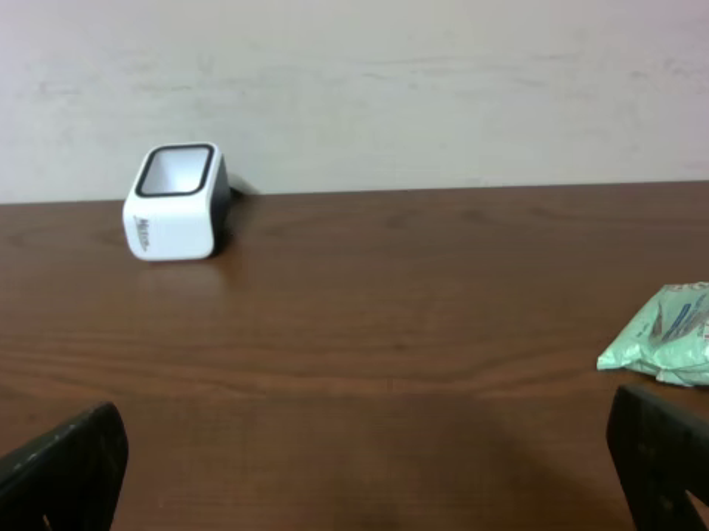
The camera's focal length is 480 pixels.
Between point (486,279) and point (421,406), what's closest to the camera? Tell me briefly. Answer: Of point (486,279) and point (421,406), the camera is closer to point (421,406).
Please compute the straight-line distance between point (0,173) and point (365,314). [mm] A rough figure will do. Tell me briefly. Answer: Taking depth into account, point (0,173) and point (365,314) are 536 millimeters apart.
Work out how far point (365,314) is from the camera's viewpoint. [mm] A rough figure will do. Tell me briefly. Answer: Point (365,314) is at a depth of 399 millimeters.
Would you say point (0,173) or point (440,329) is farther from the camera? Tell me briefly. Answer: Comparing how far point (0,173) and point (440,329) are from the camera, the farther is point (0,173).
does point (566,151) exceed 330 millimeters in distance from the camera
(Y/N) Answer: Y
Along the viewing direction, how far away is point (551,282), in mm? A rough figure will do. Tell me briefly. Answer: The range from the camera to point (551,282) is 422 millimeters.
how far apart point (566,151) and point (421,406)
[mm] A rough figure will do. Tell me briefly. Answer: Straight-line distance, point (566,151) to point (421,406): 401 millimeters.
